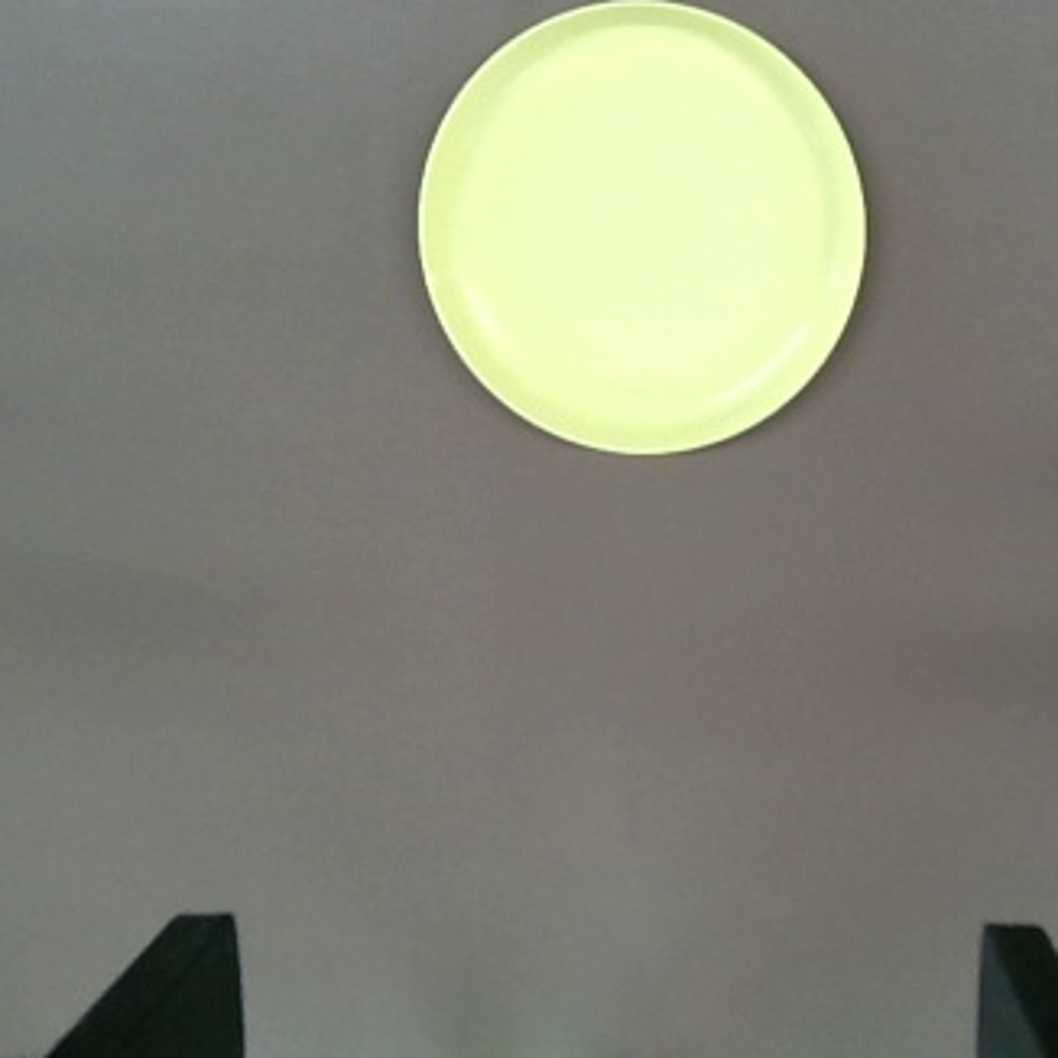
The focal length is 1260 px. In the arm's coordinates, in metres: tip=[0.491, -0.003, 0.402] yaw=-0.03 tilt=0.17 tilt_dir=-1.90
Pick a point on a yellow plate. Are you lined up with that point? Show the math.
Yellow plate: pixel (644, 193)
Going straight down, the gripper lands at: (717, 385)
Offset right in the picture ≈ -0.030 m
Offset up in the picture ≈ 0.081 m
Picture right, in the arm's axes = (cos(yaw), sin(yaw)) = (cos(-0.03), sin(-0.03)) = (1.000, -0.030)
Picture up, in the arm's axes = (-sin(yaw), cos(yaw)) = (0.030, 1.000)
Move = offset right × picture right + offset up × picture up = -0.030 × (1.000, -0.030) + 0.081 × (0.030, 1.000) = (-0.028, 0.082) m
Goal = tip + move = (0.491, -0.003) + (-0.028, 0.082) = (0.463, 0.079) m
Distance to move = √((-0.028)² + 0.082²) = 0.087 m
Lined up (within 0.02 m)? 0.087 ≥ 0.02, so no
